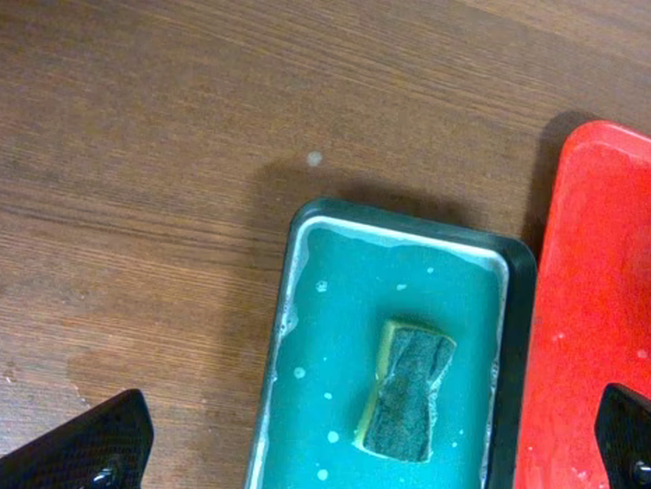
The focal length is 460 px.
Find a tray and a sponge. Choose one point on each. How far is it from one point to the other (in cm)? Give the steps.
Tray: at (335, 322), depth: about 33.8 cm
Sponge: at (407, 391), depth: about 33.0 cm
Offset in the image plane: about 7.2 cm
Depth offset = 33.8 - 33.0 = 0.8 cm
Total distance = sqrt(offset in the image plane^2 + depth offset^2) = sqrt(7.2^2 + 0.8^2) = 7.2 cm
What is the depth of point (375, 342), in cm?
34.3
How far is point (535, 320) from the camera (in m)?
0.38
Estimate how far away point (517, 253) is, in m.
0.36
